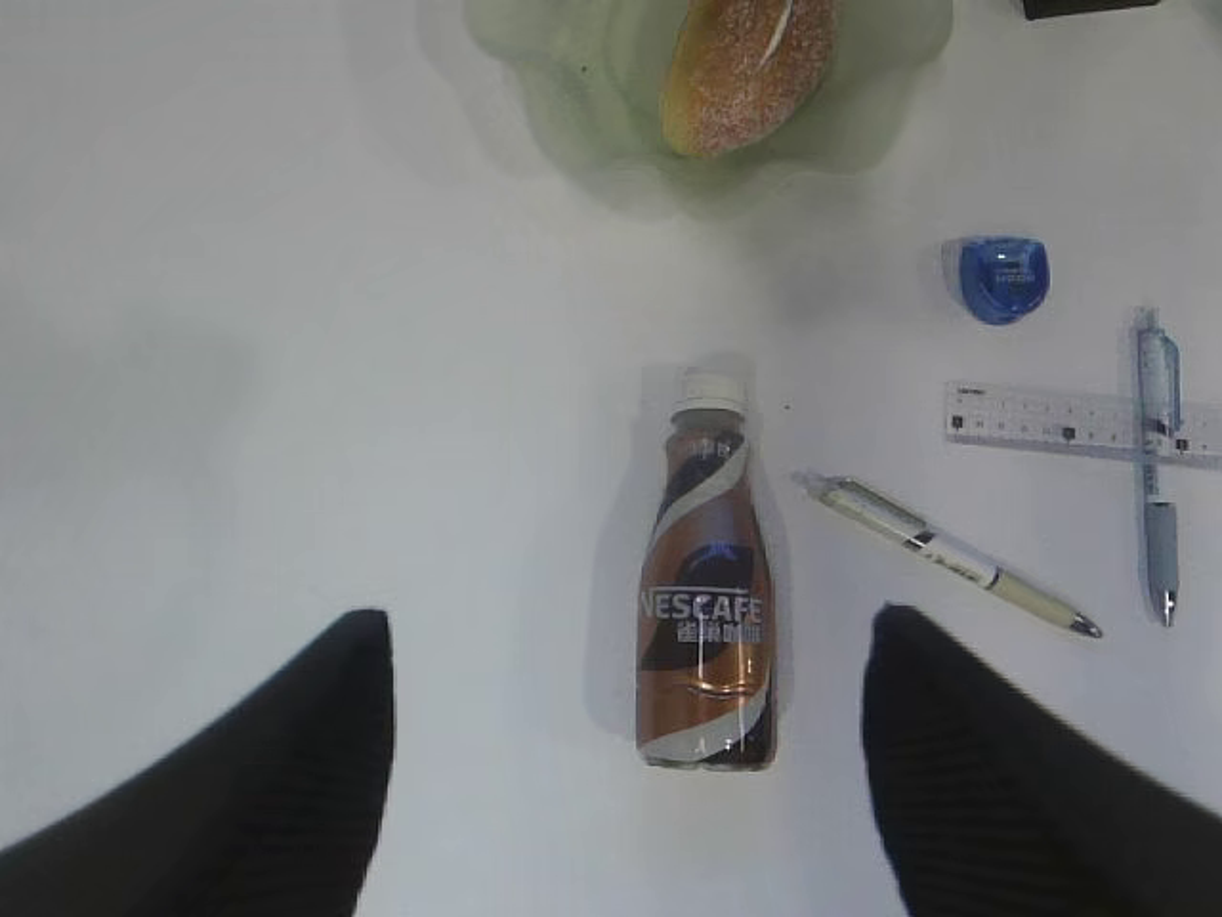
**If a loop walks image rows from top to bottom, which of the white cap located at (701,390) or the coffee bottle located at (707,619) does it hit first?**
the white cap

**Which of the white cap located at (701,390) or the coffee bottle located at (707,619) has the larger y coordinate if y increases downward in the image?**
the coffee bottle

